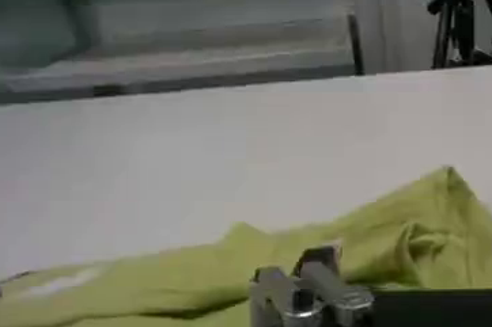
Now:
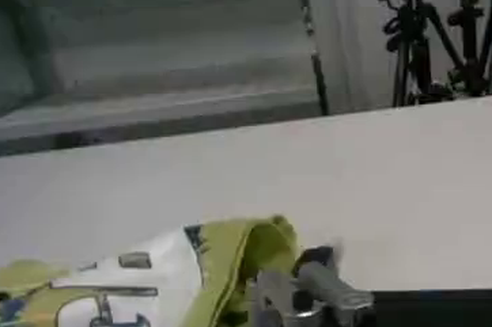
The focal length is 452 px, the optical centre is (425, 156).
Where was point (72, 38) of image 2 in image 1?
out of view
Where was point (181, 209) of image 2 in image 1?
[197, 165]
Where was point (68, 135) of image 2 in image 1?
[108, 87]
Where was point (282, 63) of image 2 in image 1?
[318, 23]
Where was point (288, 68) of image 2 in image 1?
[325, 29]
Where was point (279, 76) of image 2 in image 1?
[315, 36]
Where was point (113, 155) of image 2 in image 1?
[137, 106]
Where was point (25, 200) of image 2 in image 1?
[44, 147]
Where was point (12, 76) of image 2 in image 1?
[56, 27]
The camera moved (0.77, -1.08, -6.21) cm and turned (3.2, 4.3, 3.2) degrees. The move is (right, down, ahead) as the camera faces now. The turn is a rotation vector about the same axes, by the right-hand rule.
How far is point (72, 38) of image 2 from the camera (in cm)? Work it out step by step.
Match in image 1: out of view, so can't triangulate
Depth by eye: about 139.6 cm
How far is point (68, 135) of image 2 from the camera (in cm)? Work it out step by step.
Match in image 1: (108, 87)
Lens distortion: too large to triangulate
Depth by eye: about 143.9 cm
